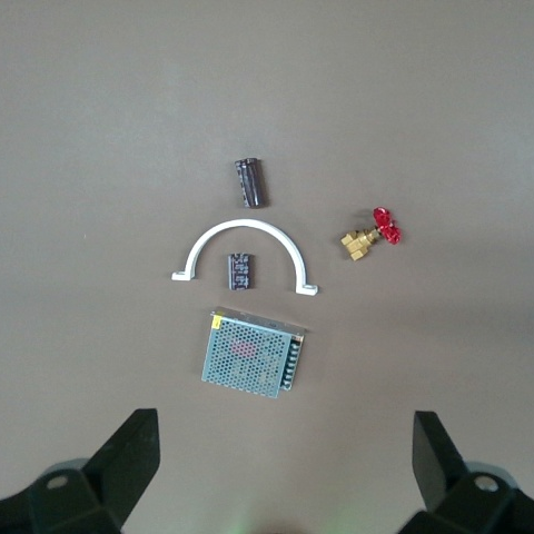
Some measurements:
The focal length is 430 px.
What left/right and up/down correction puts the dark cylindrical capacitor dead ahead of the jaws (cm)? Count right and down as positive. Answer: -7.4, -16.2
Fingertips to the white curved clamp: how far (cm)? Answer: 42.0
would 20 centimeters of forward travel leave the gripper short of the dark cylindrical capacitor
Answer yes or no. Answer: yes
